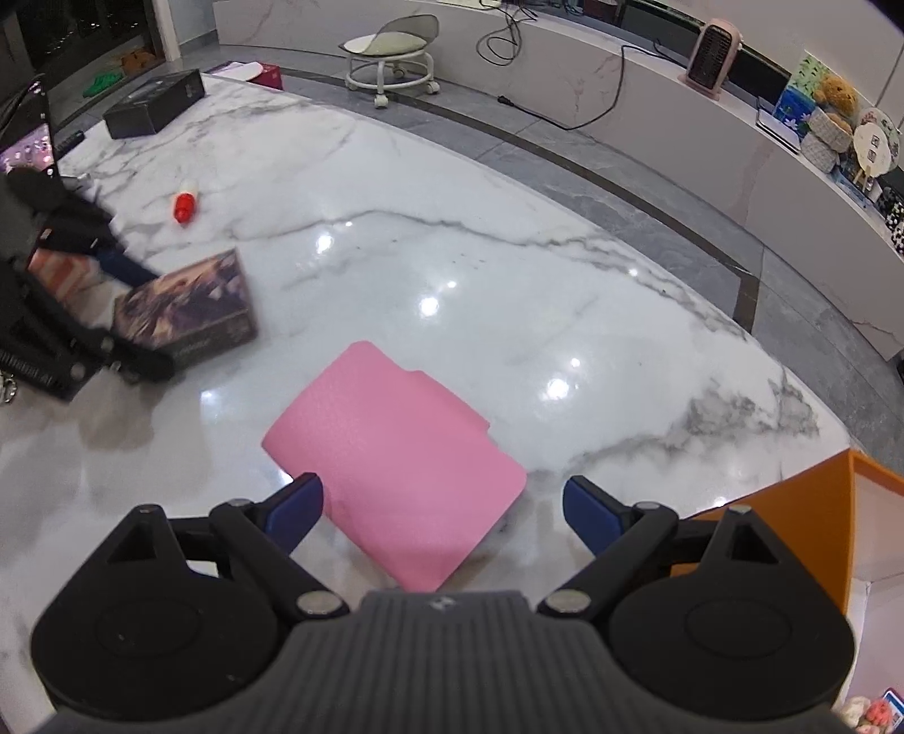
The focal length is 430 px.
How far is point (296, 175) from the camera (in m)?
0.293
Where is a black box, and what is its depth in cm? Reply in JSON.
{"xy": [156, 105], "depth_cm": 32.1}
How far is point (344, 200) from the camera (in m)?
0.279
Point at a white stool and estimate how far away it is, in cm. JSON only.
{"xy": [390, 60], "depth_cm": 99.6}
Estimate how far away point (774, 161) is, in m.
0.745
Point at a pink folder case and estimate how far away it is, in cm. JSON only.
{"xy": [396, 469], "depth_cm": 17.1}
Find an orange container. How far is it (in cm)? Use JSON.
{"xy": [791, 525], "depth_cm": 9.5}
